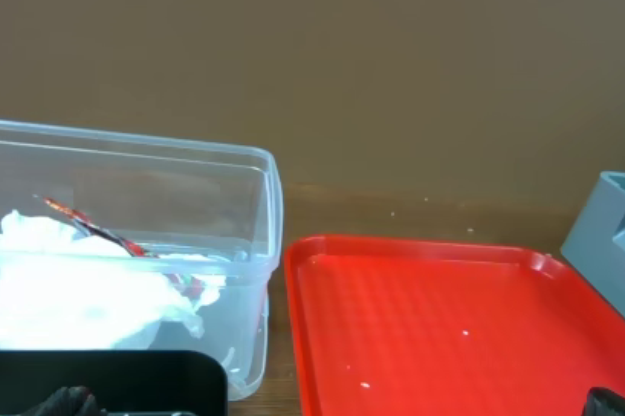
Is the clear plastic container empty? No, it has crumpled white material and a thin dark and reddish item in it.
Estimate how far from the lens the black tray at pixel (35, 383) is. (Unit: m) The black tray at pixel (35, 383) sits about 0.270 m away.
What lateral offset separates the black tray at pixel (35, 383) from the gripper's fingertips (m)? Close to 0.168 m left.
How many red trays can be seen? There is one red tray.
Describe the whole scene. A clear plastic container holding crumpled white material stands on the left, with a red tray to its right on a brown surface. Part of a black object is at the lower left, and a grey object is at the right edge. A few small white specks are scattered on the tray and the surface behind it.
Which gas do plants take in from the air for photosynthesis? Carbon dioxide
